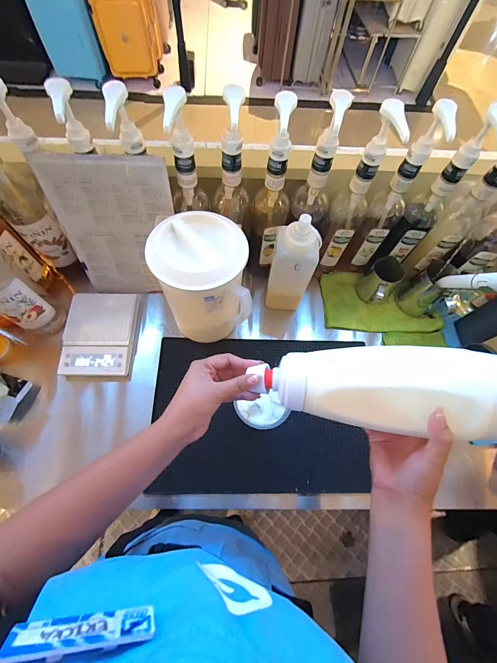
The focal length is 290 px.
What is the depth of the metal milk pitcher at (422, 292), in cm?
65.4
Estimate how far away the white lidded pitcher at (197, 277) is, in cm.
55.4
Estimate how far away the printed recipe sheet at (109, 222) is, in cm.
55.7
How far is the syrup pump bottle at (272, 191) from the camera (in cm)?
56.1
